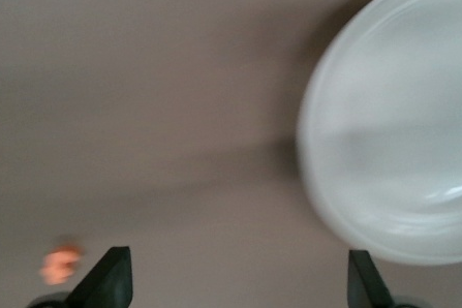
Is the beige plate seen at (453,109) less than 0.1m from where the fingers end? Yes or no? No
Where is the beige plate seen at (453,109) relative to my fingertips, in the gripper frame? Right 0.131m; up 0.053m; forward 0.100m
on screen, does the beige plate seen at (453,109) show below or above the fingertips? Above
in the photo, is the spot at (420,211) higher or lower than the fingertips Higher
